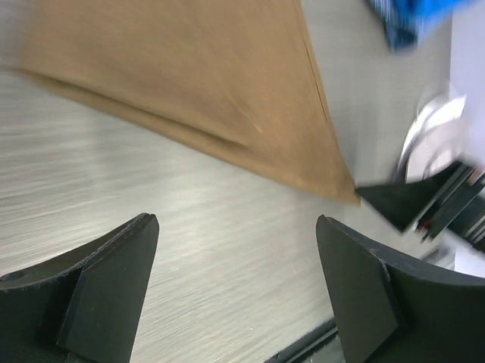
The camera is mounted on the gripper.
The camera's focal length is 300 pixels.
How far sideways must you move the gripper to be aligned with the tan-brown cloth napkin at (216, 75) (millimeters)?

23 mm to the left.

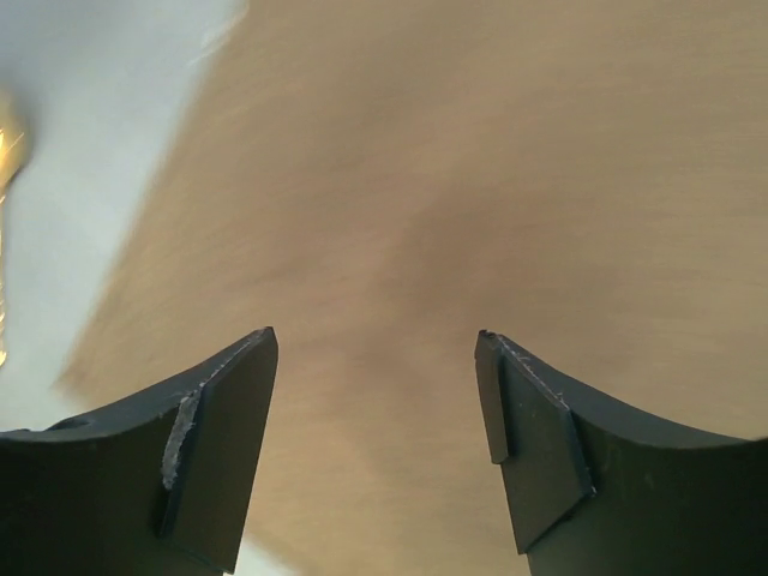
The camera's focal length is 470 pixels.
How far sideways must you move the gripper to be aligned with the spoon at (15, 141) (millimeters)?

254 mm to the left.

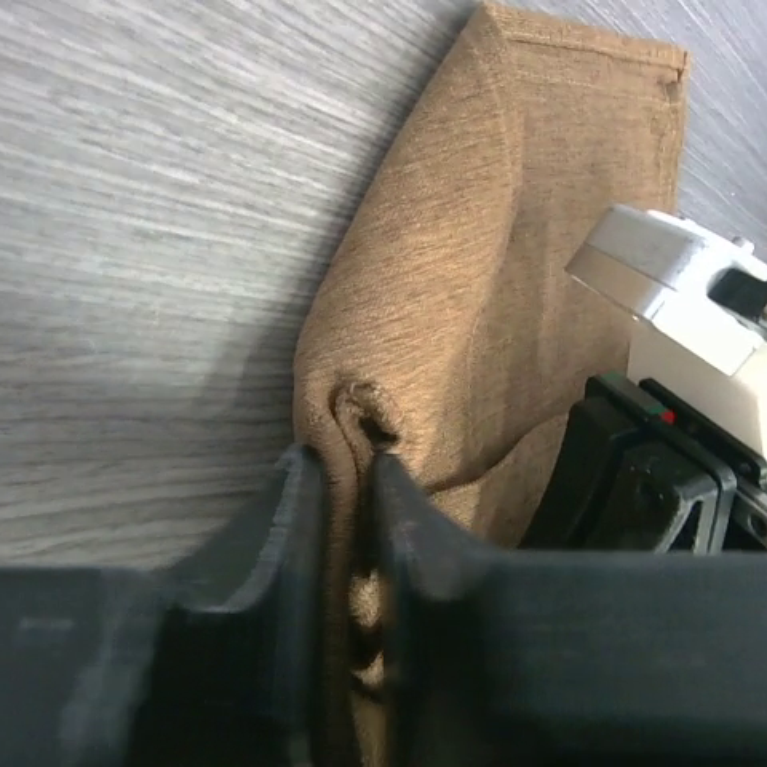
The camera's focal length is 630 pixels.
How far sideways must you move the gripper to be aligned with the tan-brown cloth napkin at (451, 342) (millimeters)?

27 mm to the right.

